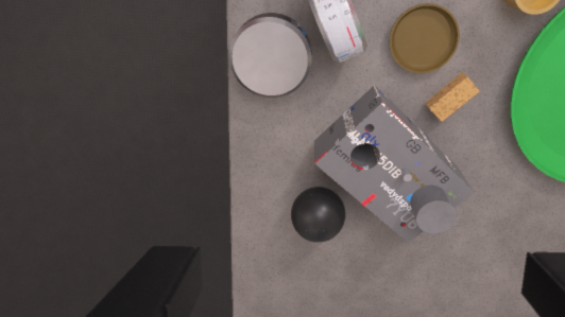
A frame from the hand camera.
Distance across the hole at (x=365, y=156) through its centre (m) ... 0.032 m
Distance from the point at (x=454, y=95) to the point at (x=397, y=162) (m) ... 0.098 m
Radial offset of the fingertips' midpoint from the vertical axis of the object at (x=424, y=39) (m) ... 0.117 m
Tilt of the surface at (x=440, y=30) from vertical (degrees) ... 90 degrees
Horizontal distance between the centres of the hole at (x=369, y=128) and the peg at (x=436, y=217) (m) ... 0.116 m
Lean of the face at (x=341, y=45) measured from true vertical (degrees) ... 62 degrees
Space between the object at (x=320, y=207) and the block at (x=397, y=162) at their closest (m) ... 0.023 m
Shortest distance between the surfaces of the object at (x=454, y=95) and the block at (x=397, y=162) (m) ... 0.025 m
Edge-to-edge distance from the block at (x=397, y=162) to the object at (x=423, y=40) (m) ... 0.035 m
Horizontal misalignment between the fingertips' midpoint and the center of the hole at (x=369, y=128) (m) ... 0.130 m
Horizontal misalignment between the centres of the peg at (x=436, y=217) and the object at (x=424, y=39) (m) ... 0.174 m
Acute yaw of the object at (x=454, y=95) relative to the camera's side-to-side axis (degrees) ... 46 degrees
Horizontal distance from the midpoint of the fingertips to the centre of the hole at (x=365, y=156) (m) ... 0.160 m
